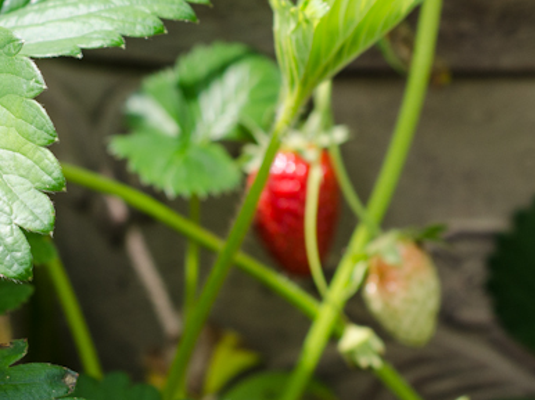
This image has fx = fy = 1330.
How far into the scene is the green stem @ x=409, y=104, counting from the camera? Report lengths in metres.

Roughly 0.312 m

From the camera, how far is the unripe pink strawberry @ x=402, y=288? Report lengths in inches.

Roughly 12.3 in

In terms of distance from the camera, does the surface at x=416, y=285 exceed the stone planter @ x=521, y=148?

Nope

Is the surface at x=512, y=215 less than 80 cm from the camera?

Yep

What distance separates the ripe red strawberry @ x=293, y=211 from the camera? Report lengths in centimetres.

Roughly 33.4 cm

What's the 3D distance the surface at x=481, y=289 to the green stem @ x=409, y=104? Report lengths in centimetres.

Roughly 8.3 cm

